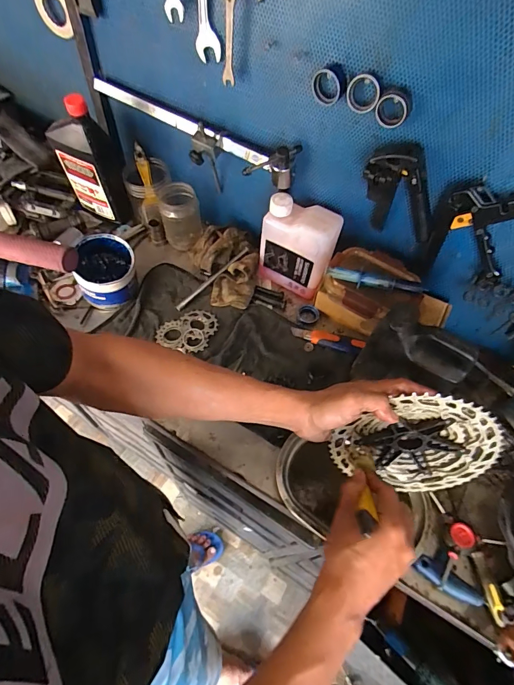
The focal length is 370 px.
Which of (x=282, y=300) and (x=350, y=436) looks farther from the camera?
(x=282, y=300)

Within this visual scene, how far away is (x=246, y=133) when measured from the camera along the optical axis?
58.5 centimetres

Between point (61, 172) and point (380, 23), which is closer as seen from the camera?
point (380, 23)

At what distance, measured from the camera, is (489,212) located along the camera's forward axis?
1.521ft

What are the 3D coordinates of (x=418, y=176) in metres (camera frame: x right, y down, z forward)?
(0.207, -0.214, 0.467)

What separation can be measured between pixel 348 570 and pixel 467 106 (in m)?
0.517

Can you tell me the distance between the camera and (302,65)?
467 mm

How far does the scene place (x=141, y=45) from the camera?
56.9cm

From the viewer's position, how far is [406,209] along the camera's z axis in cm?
54.3

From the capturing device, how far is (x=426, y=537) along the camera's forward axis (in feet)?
1.647

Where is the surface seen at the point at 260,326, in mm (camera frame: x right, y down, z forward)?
(6, -29, 671)

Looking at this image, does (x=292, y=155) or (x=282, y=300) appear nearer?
(x=292, y=155)

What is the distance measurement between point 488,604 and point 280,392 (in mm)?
383

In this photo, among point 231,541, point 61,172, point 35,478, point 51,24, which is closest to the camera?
point 35,478

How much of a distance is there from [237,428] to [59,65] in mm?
736

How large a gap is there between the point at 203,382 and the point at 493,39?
46.0 centimetres

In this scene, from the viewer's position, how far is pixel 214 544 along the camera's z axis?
3.955ft

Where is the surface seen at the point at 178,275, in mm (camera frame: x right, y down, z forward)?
(-154, -132, 722)

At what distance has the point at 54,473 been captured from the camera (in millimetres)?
255

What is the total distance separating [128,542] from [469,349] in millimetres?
434

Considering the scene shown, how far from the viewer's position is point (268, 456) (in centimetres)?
56.0

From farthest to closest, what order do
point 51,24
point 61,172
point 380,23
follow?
point 61,172
point 51,24
point 380,23

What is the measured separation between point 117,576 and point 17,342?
0.691 ft
